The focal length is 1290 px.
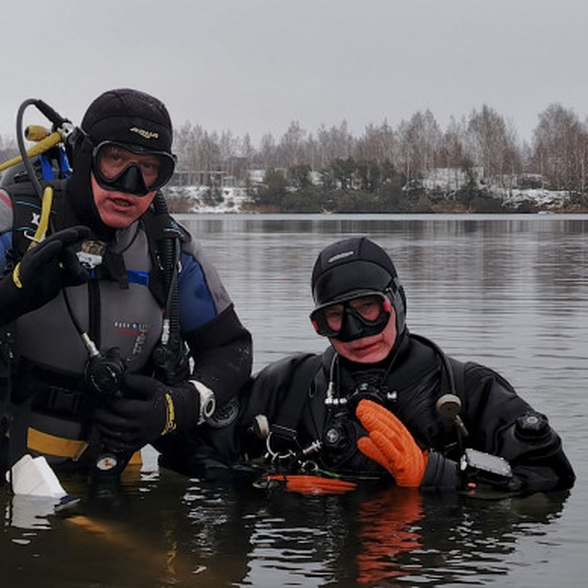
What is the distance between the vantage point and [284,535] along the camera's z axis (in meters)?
4.65

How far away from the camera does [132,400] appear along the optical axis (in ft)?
16.6

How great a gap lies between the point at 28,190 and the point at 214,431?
130 cm

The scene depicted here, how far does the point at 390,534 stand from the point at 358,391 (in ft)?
2.64

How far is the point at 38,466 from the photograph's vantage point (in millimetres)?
4923

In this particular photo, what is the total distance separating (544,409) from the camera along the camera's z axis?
25.5 feet

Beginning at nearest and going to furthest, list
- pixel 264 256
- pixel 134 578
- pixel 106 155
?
pixel 134 578, pixel 106 155, pixel 264 256

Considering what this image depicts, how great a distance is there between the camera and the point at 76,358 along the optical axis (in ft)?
16.7

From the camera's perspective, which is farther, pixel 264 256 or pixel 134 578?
pixel 264 256

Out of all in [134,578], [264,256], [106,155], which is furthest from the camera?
[264,256]

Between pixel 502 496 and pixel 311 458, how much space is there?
800 mm

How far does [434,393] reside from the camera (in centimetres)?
535

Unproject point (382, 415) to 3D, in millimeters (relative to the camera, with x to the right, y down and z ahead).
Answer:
(347, 480, 5092)

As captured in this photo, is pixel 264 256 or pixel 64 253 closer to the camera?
pixel 64 253

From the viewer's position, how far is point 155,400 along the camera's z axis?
5064mm

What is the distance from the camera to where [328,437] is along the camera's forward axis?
527 centimetres

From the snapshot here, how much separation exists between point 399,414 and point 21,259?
1.67m

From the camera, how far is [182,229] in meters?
5.61

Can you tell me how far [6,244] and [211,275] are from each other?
0.96 metres

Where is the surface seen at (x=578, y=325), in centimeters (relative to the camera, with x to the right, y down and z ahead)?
(266, 30, 1232)

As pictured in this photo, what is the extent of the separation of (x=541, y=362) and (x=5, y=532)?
19.3 feet

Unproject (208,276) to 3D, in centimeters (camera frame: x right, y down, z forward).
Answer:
(-37, -8, 562)
